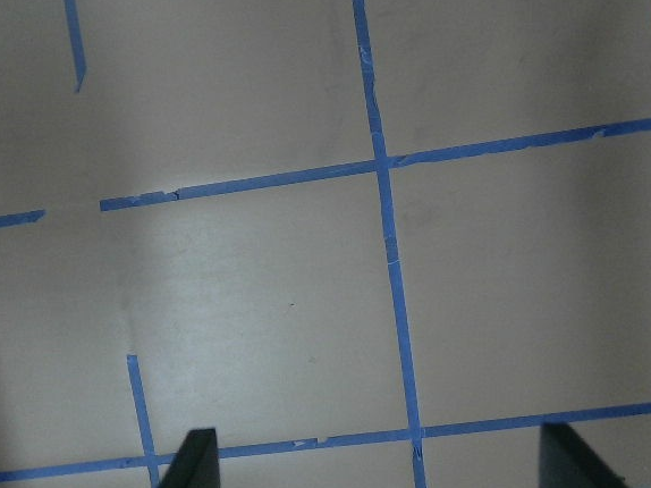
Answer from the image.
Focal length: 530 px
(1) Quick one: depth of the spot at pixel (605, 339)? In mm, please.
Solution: The camera sees the spot at pixel (605, 339) at a depth of 446 mm.
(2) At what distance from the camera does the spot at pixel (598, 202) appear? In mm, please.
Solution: The distance between the lens and the spot at pixel (598, 202) is 434 mm.
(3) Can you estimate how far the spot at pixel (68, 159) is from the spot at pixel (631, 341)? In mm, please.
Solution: From the spot at pixel (631, 341) to the spot at pixel (68, 159) it is 513 mm.
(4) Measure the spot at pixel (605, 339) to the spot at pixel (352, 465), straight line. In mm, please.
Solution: As the crow flies, the spot at pixel (605, 339) to the spot at pixel (352, 465) is 248 mm.
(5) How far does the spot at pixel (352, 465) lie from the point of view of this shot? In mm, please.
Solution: Along the camera's viewing axis, the spot at pixel (352, 465) is 479 mm out.
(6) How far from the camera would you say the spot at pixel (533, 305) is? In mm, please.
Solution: The camera's distance to the spot at pixel (533, 305) comes out to 448 mm.
